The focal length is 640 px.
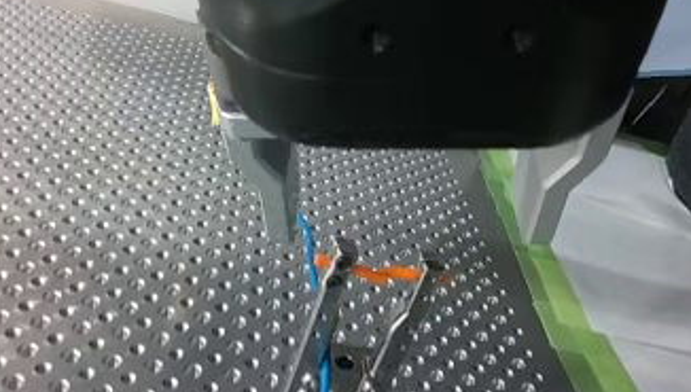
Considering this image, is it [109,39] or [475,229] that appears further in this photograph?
[109,39]

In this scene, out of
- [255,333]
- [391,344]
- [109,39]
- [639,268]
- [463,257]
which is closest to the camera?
[391,344]

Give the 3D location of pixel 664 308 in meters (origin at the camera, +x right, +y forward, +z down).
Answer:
(0.264, 0.528, 0.093)

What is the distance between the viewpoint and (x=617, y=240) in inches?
24.25

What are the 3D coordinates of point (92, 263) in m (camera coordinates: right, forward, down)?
(-0.149, 0.384, 0.040)

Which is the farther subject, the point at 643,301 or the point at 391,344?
the point at 643,301

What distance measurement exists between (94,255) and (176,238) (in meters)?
0.053

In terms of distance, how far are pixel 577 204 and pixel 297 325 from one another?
383 millimetres

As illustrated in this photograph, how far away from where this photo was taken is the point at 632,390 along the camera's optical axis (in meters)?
0.419

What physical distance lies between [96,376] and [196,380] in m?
0.047

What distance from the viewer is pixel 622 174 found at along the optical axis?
77.6 centimetres

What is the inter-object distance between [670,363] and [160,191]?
38.7 cm

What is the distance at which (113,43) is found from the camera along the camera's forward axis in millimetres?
659

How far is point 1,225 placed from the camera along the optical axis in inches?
15.33

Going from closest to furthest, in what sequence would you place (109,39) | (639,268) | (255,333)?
(255,333) < (639,268) < (109,39)

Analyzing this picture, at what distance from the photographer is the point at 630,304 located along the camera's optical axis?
51.6cm

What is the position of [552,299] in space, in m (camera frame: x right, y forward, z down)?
(0.155, 0.482, 0.078)

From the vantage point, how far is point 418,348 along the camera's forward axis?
39.5 centimetres

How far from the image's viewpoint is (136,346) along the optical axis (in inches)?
13.42

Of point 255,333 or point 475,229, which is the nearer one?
point 255,333

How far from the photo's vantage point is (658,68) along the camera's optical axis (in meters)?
0.786

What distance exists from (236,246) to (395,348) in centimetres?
25.6

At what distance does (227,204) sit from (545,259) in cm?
26.1
